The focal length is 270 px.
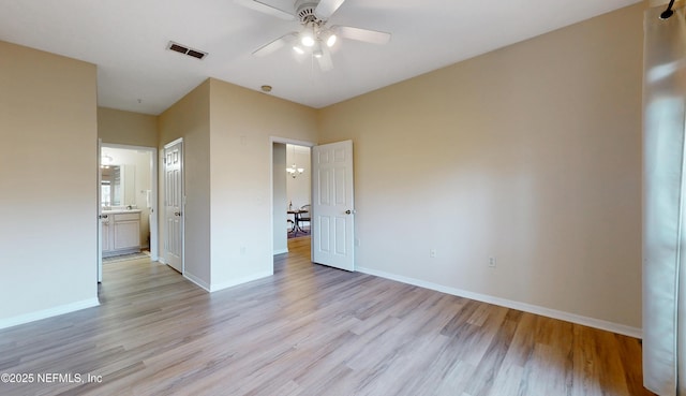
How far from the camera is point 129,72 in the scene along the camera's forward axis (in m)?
3.32

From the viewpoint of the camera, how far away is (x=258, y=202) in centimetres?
401

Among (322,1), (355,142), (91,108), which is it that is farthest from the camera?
(355,142)

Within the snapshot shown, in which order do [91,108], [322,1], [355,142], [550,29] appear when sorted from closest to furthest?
[322,1] → [550,29] → [91,108] → [355,142]

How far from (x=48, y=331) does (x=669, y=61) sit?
5.15 m

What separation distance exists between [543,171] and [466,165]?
739 millimetres

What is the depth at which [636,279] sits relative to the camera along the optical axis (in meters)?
2.28

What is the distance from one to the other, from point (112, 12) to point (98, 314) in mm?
2899

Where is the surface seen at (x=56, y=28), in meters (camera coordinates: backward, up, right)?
(-2.44, 1.53, -2.58)

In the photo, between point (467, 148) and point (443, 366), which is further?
point (467, 148)

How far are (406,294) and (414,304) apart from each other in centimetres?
28

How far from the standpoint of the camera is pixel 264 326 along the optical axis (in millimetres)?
2559

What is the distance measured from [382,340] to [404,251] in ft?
5.30

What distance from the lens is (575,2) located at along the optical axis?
224cm

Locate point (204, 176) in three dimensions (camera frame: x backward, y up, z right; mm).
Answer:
(-3637, 288, -1867)

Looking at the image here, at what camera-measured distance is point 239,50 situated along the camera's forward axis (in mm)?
2879

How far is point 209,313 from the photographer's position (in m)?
2.84

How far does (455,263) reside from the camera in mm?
3283

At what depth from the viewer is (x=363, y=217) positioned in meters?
4.25

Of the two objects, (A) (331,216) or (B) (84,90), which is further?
(A) (331,216)

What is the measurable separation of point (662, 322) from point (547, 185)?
141cm

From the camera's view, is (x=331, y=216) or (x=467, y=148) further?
(x=331, y=216)

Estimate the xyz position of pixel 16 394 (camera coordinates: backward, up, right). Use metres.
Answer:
(-1.72, -1.25, -2.07)
